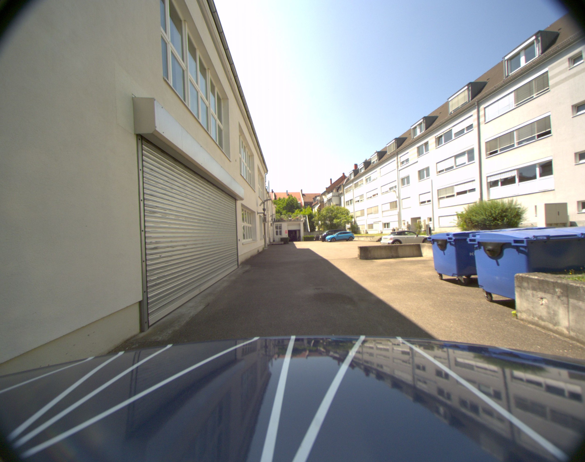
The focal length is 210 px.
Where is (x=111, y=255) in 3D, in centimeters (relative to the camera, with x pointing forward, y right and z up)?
(284, -252, -30)

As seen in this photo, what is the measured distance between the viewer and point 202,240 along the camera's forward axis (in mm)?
5776

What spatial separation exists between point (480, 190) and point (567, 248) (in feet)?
68.4

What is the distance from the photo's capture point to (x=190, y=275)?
5052 millimetres

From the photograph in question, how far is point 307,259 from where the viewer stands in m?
12.1

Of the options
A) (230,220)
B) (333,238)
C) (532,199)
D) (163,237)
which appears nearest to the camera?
(163,237)

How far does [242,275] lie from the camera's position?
8.66 m

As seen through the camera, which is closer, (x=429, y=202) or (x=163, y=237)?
(x=163, y=237)

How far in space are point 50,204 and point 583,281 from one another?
702 centimetres

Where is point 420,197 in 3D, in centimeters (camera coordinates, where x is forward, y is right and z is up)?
(2622, 1616, 450)

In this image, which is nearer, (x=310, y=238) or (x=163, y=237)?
(x=163, y=237)

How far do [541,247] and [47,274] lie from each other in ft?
20.1

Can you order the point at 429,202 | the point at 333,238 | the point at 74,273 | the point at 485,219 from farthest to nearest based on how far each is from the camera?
the point at 333,238, the point at 429,202, the point at 485,219, the point at 74,273

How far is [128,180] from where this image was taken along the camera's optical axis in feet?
10.4

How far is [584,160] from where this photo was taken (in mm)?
12692

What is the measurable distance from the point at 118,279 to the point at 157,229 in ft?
3.95

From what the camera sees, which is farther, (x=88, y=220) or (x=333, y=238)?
(x=333, y=238)

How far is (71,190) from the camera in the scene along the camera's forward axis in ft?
7.72

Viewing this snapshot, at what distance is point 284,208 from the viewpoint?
70.3m

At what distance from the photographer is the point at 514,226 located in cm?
1294

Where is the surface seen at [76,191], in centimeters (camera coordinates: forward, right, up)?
(241, -255, 48)

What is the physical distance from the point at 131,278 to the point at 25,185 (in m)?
1.66

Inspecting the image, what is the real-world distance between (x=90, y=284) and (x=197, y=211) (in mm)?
3349
